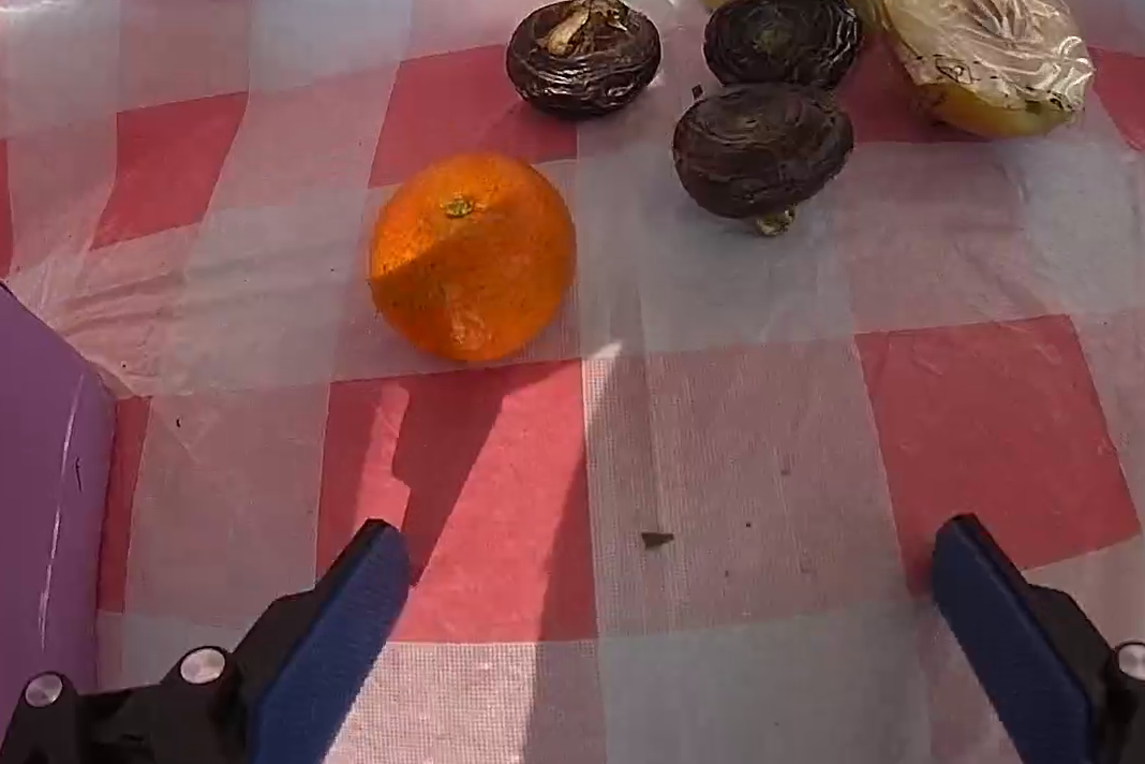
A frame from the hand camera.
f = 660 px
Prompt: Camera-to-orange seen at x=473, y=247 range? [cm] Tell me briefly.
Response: Maybe 11.1 cm.

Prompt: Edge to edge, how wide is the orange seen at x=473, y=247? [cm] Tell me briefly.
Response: 3.9 cm

